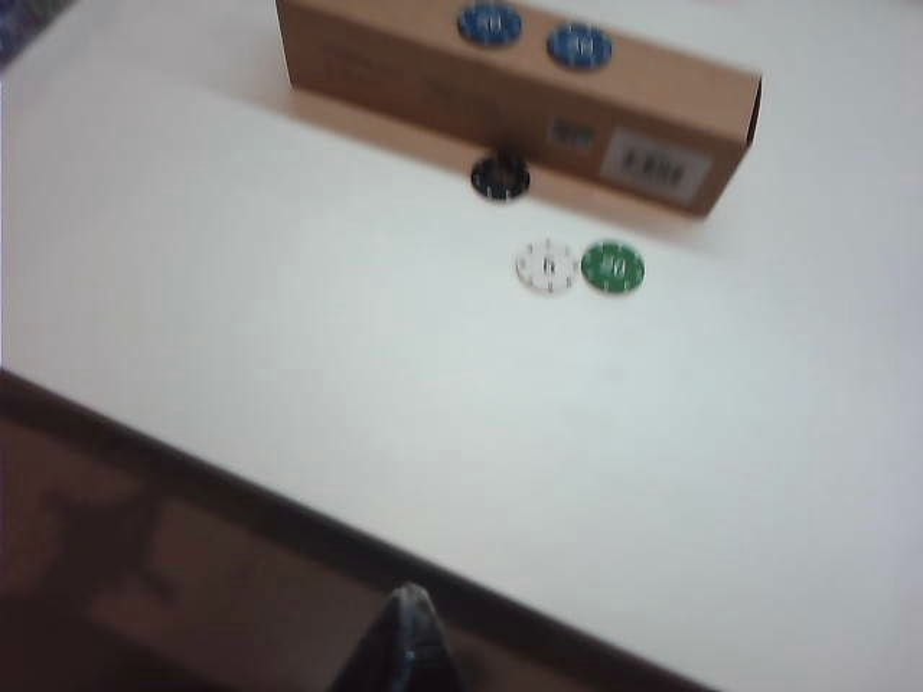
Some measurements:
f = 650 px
- Which side of the fingers is the black chip on, and how far over in centimeters?
- right 2.2 centimeters
- Say the depth of the black chip. Measure in centimeters.
- 42.7 centimeters
